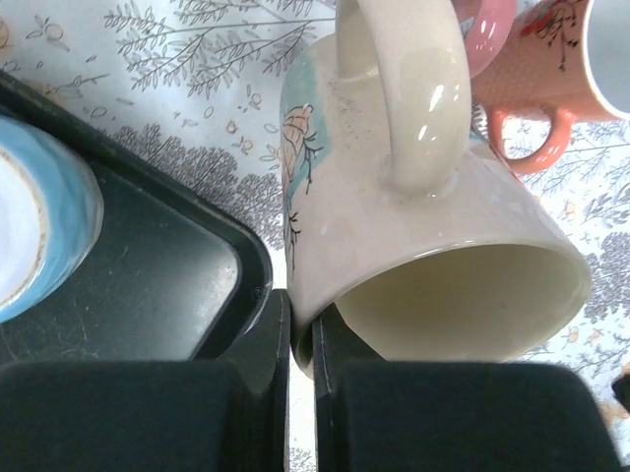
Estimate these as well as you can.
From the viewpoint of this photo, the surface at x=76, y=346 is 0.243 meters away.
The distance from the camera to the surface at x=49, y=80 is 0.222 meters.
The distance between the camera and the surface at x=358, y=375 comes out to 0.033 meters.
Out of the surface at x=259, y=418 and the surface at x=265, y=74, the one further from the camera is the surface at x=265, y=74.
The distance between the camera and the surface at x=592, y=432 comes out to 0.030 meters.
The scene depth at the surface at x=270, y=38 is 0.258 meters.
